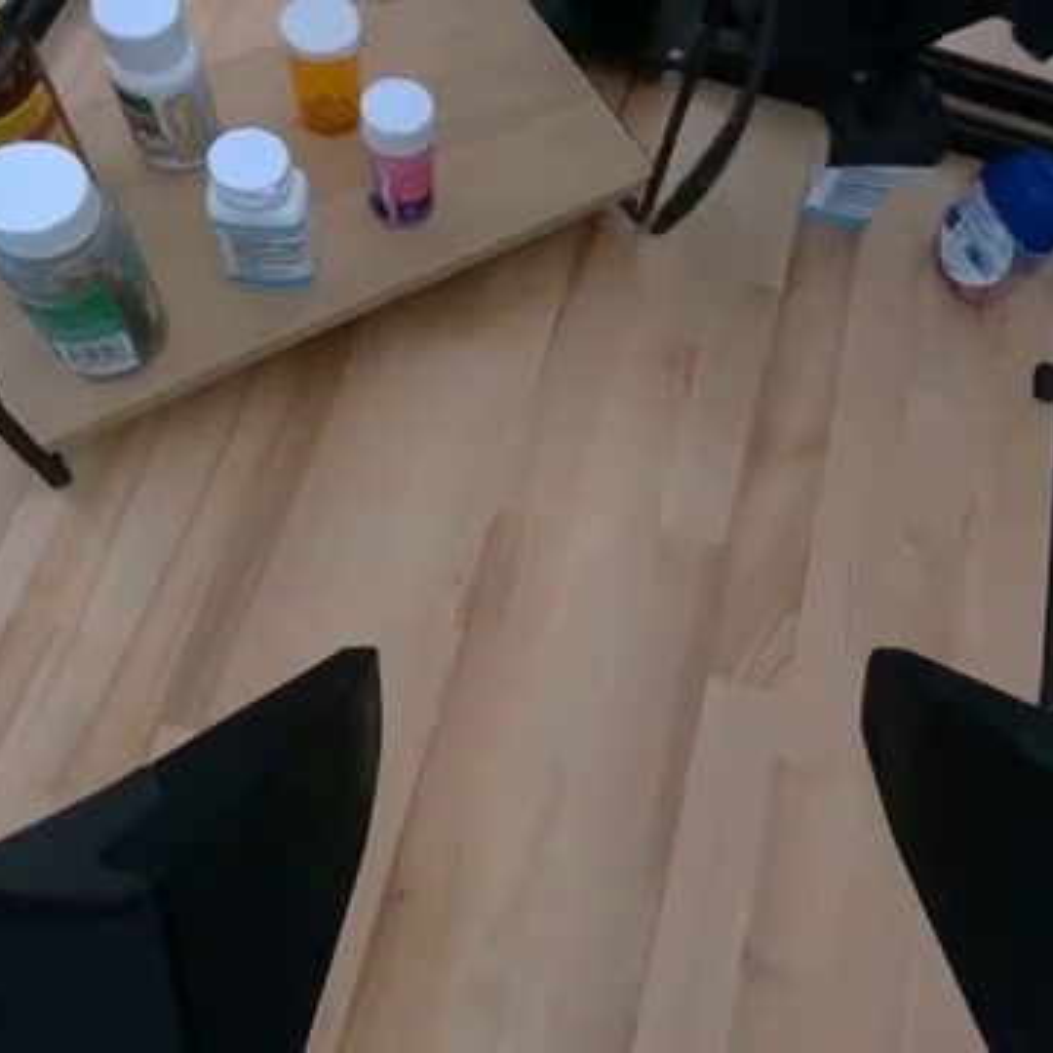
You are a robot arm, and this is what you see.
true length of the white-capped bottle at x=255, y=179	8 centimetres.
required jaw opening for the white-capped bottle at x=255, y=179	5 centimetres.
the white cap at x=33, y=194 distance from lens	40 centimetres.
